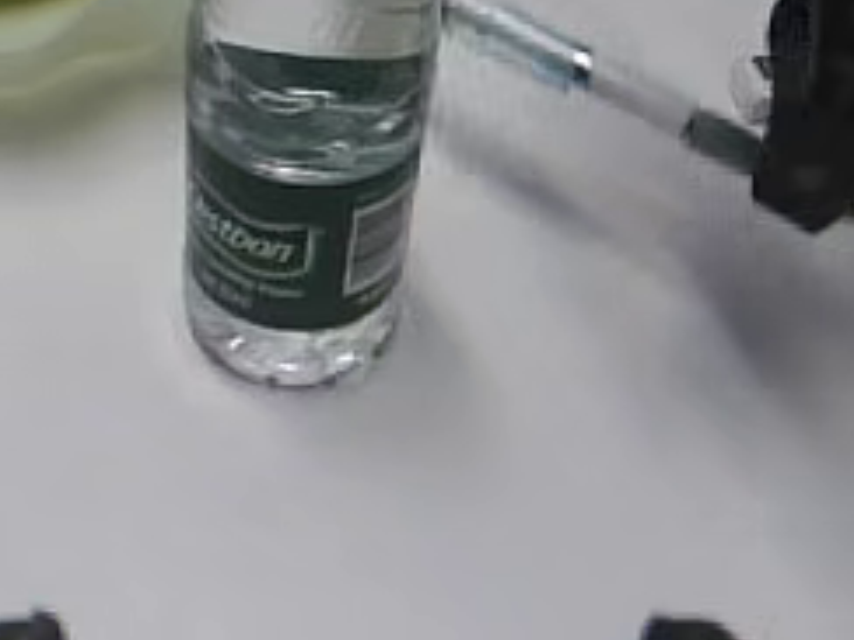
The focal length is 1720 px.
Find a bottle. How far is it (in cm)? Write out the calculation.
Position in the image: (313, 43)
Opposite edges: (192, 40), (431, 70)
Apparent size = √((431 − 192)² + (70 − 40)²) = 241 px
Actual size ≈ 5.4 cm
Distance = focal length × actual size ÷ apparent size = 1720 × 5.4 ÷ 241 = 38.5 cm
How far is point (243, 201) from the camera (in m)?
0.403
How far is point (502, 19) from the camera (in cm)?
50.9
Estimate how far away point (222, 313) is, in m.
0.438
